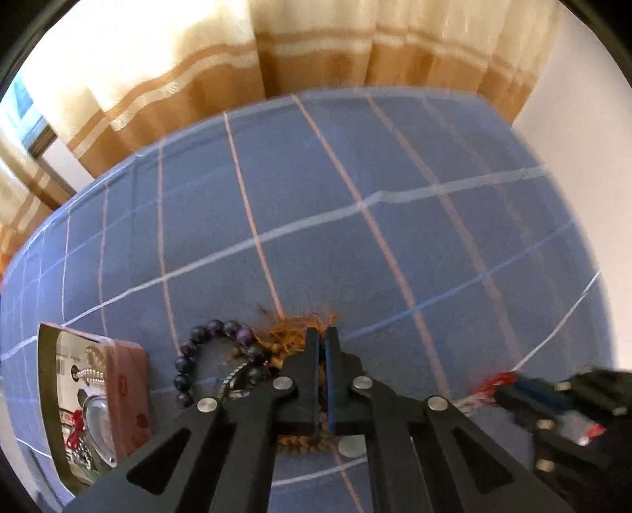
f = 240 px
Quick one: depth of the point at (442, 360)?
about 15.4 cm
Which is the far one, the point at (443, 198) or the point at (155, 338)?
the point at (443, 198)
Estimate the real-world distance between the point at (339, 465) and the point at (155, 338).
about 17.3 cm
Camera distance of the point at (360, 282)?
about 17.5 cm
